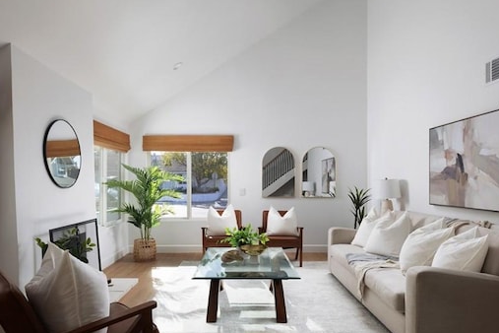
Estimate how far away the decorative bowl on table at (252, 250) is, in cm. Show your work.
Edge pixels: (239, 248), (265, 249)
Physical span ≈ 26.8 cm
Span in the image = √((265 - 239)² + (249 - 248)²) = 26 px
Focal length ≈ 360 px
Depth = focal length × physical span / span in the image = 360 × 26.8 / 26 = 371.1 cm
